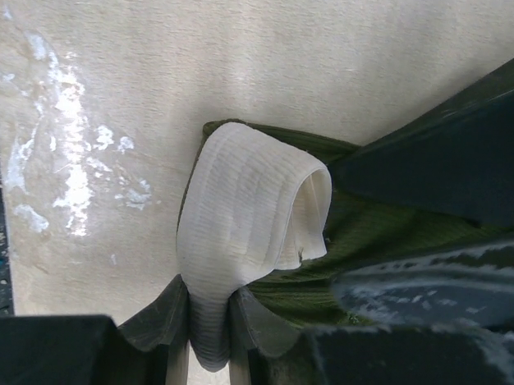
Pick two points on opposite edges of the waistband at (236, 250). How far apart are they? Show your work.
True size ≈ 4.1 cm
Opposite edges: (177, 233), (295, 268)
Size in pixels = √((295 − 177)² + (268 − 233)²) = 123 px
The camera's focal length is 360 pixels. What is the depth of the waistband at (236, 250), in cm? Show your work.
Distance from the camera = focal length × true size / size in pixels = 360 × 4.1 / 123 = 12.0 cm
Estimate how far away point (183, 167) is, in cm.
13.9
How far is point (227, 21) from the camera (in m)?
0.123
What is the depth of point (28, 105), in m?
0.127
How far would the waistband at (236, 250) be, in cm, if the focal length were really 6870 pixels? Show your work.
Distance from the camera = focal length × true size / size in pixels = 6870 × 4.1 / 123 = 229.0 cm
